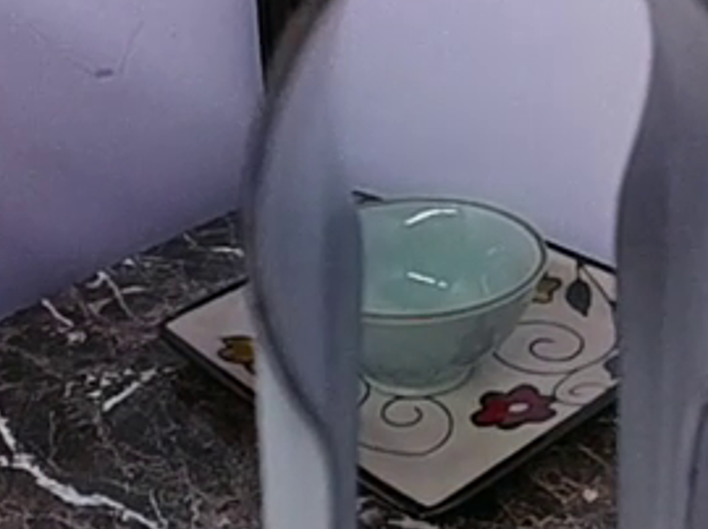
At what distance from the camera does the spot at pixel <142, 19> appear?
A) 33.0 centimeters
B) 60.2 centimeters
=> B) 60.2 centimeters
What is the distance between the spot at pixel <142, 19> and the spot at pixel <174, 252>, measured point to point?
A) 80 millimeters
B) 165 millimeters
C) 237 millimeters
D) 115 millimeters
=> B) 165 millimeters
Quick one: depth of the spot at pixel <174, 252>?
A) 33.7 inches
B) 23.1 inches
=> B) 23.1 inches
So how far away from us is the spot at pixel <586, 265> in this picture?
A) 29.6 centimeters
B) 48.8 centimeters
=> B) 48.8 centimeters
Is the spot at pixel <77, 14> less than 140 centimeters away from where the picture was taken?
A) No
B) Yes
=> B) Yes
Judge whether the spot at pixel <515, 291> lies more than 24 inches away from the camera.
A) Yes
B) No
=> B) No
